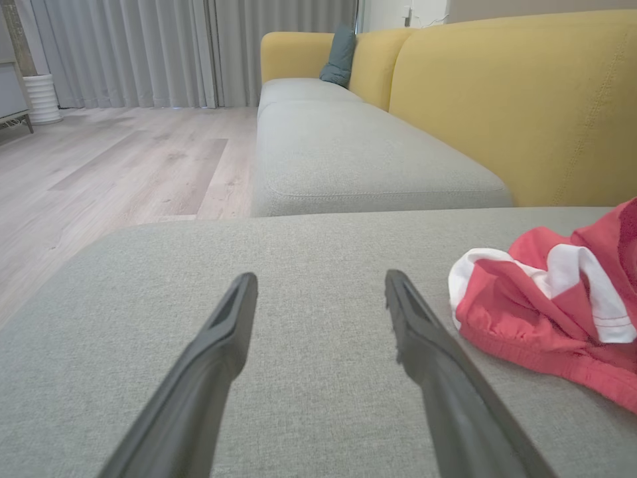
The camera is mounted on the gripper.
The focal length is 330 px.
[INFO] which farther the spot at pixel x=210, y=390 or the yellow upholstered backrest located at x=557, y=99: yellow upholstered backrest located at x=557, y=99
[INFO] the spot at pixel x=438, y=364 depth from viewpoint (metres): 0.068
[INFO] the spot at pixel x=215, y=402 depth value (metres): 0.068
